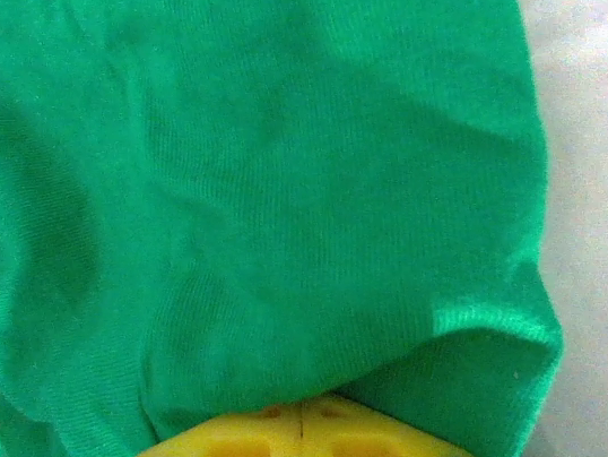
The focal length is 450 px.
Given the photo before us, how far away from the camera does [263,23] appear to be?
76 mm

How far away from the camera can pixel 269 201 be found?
3.04 inches

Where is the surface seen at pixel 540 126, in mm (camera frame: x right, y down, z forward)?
(35, -15, 66)

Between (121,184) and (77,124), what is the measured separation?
18mm

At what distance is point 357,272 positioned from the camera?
6.9 centimetres

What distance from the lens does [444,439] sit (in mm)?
68

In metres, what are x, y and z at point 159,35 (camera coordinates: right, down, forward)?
(-0.028, -0.037, 0.085)

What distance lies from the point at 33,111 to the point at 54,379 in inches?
2.41

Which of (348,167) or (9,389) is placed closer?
(348,167)

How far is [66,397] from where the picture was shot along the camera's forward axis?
3.61 inches

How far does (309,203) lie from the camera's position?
75mm

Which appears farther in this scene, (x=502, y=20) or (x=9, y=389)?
(x=9, y=389)

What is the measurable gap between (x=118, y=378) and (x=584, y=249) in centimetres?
8.7

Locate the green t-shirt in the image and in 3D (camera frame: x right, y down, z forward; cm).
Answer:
[255,175], at (-0.8, -0.9, 7.8)

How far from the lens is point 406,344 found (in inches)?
2.55

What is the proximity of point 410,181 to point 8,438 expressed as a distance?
0.119m

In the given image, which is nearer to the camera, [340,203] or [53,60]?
[340,203]

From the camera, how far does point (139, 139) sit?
9.2 centimetres
